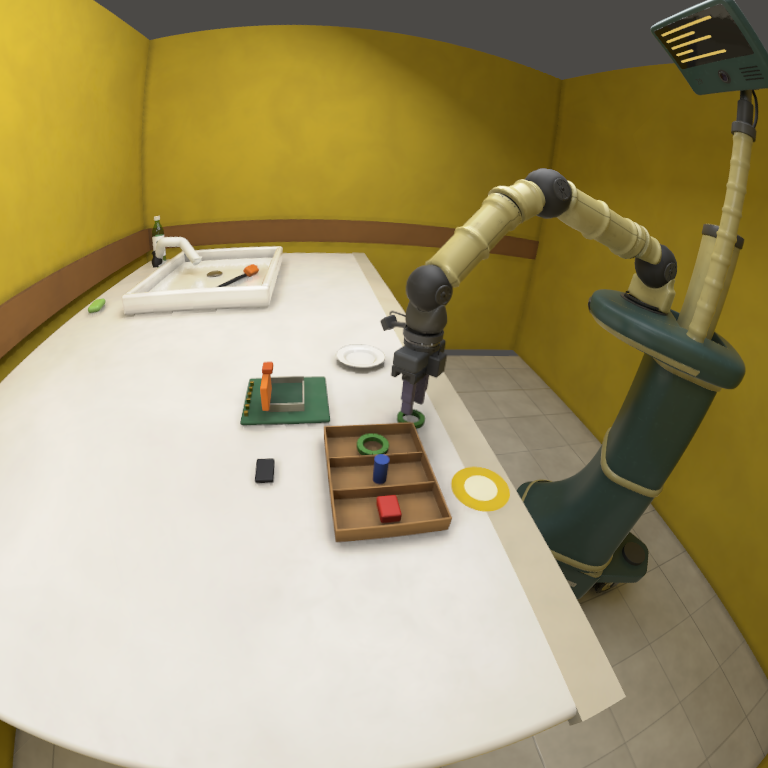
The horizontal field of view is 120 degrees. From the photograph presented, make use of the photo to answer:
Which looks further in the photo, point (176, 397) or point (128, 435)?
point (176, 397)

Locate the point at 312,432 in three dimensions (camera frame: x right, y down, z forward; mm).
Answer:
(-129, 87, 651)

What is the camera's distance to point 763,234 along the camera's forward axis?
32.76 inches

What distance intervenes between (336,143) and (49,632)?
8.065 ft

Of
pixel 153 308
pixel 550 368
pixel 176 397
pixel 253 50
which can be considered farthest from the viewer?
pixel 550 368

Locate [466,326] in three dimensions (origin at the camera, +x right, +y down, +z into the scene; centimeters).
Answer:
(64.3, -44.8, 279.7)

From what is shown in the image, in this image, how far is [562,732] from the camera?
67.7cm

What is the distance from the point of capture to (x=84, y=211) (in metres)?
1.204

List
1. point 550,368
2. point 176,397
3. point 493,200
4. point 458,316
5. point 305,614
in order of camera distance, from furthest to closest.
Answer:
1. point 458,316
2. point 550,368
3. point 176,397
4. point 493,200
5. point 305,614

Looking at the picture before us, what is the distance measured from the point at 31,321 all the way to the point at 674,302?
109.97 inches

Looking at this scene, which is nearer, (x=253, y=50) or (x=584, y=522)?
(x=584, y=522)

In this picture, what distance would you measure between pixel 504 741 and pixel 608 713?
41.58 inches

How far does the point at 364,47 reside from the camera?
158.9cm

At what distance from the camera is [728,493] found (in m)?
1.072

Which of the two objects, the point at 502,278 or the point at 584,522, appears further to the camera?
the point at 502,278

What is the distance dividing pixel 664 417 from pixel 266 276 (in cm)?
129.7

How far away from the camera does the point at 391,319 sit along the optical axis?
0.665 m

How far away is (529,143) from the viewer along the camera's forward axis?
2.082 m

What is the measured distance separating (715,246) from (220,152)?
2.413m

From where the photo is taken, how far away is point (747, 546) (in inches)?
36.02

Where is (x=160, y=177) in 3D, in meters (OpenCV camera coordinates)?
(-1.417, -1.309, 1.776)

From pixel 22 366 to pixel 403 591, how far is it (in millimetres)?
1184

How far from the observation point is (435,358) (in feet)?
2.003
